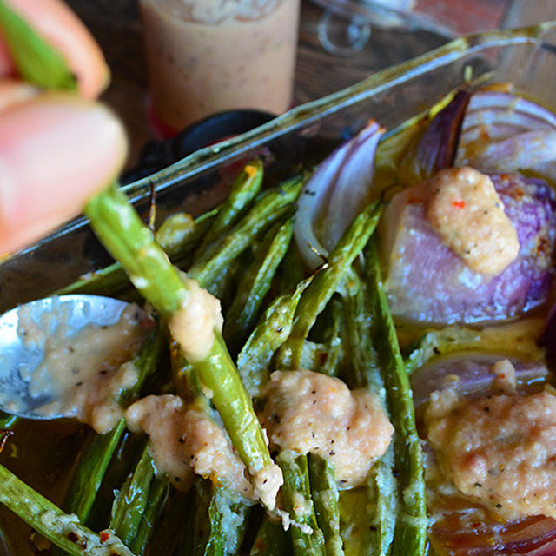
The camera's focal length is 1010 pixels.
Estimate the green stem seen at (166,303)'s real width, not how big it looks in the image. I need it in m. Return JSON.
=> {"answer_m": 0.008}
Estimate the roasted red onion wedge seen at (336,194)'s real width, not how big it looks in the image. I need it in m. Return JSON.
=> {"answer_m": 0.023}
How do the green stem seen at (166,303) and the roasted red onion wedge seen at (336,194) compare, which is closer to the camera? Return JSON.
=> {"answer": "green stem"}
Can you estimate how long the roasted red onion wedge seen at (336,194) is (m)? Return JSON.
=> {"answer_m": 0.058}
